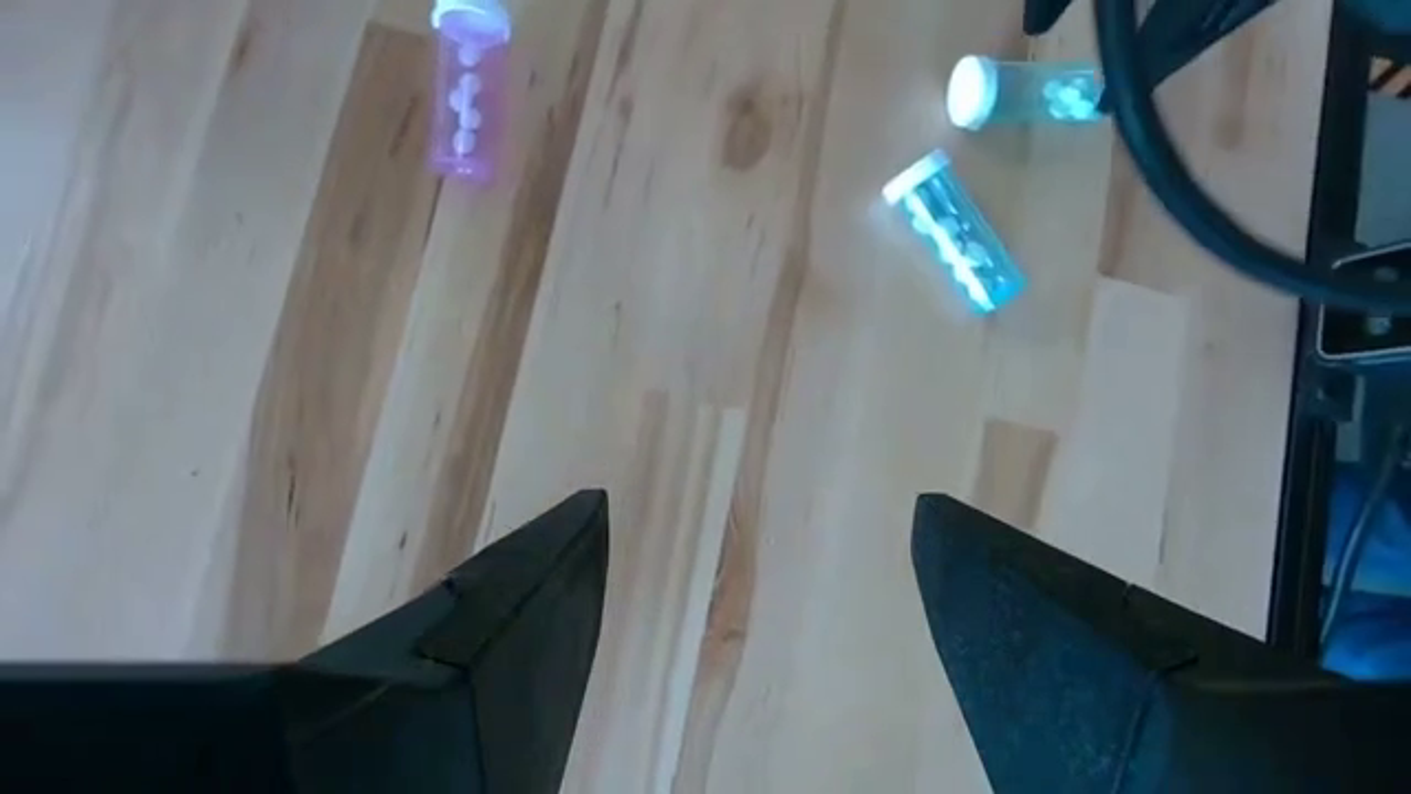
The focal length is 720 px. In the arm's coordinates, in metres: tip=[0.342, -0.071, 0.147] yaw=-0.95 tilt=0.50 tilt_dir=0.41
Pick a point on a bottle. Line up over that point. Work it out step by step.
Bottle: at (472, 67)
Where the gripper would land: (692, 514)
Offset right in the picture ≈ -0.085 m
Offset up in the picture ≈ 0.170 m
Picture right, in the arm's axes = (cos(yaw), sin(yaw)) = (cos(-0.95), sin(-0.95)) = (0.582, -0.813)
Picture up, in the arm's axes = (-sin(yaw), cos(yaw)) = (0.813, 0.582)
Move = offset right × picture right + offset up × picture up = -0.085 × (0.582, -0.813) + 0.170 × (0.813, 0.582) = (0.089, 0.168) m
Target = tip + move = (0.342, -0.071) + (0.089, 0.168) = (0.431, 0.097) m
Length of the move = √(0.089² + 0.168²) = 0.190 m
Lined up to begin with (within 0.02 m)? 0.190 ≥ 0.02, so no
